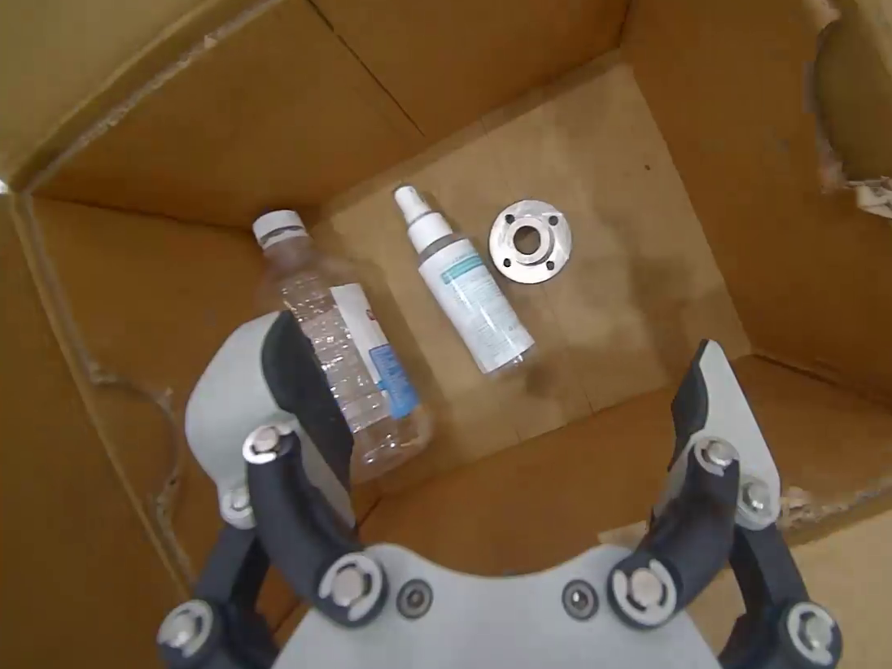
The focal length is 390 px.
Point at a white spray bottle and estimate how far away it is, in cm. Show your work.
Pixel: (463, 284)
Endpoints: (400, 186), (513, 366)
Apparent size = sqrt((513 - 400)**2 + (366 - 186)**2) = 213 px
True size ~ 14.0 cm
Distance from the camera = focal length * true size / apparent size = 390 * 14.0 / 213 = 25.6 cm
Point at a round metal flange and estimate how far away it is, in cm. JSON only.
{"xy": [531, 239], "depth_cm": 26.8}
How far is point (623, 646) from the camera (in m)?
0.052
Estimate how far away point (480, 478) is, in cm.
25.9
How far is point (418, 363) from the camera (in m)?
0.291
